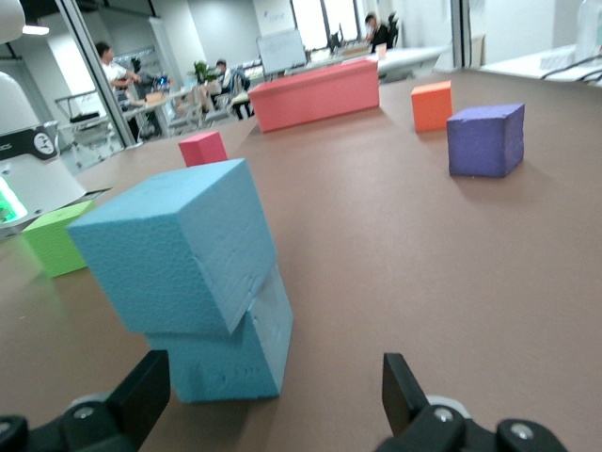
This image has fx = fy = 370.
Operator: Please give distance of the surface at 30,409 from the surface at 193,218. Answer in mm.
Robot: 193 mm.
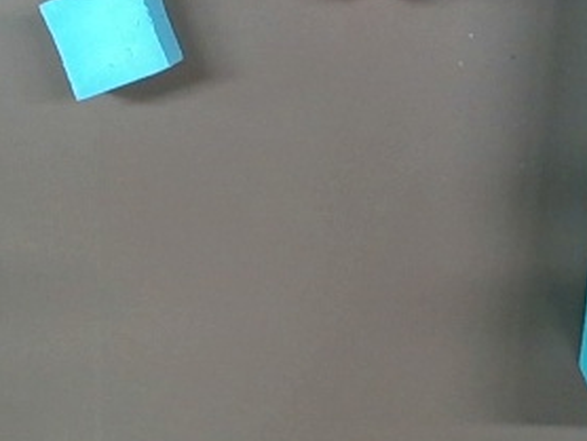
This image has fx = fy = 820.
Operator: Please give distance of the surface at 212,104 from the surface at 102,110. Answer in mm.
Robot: 74 mm.
